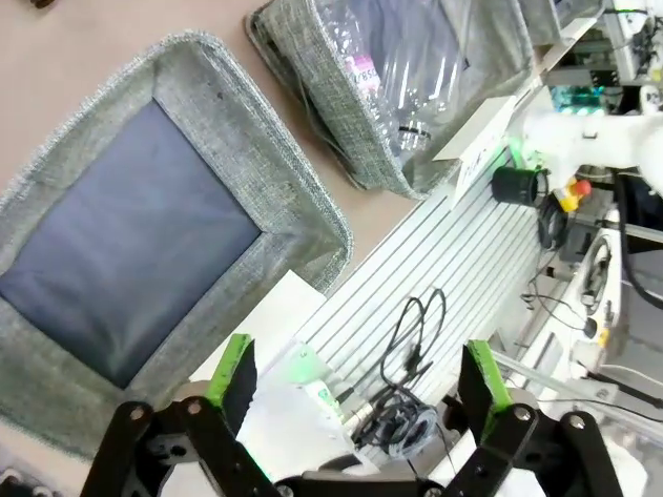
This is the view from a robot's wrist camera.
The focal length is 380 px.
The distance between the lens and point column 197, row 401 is 4 in.
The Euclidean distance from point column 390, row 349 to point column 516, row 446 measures 25 in.
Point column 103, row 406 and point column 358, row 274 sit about 17 in from each other.
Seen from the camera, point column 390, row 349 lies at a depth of 27 in.
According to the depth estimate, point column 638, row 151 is 21 in from the camera.
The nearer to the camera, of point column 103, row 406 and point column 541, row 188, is point column 103, row 406.
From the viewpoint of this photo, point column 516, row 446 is 3 in away.
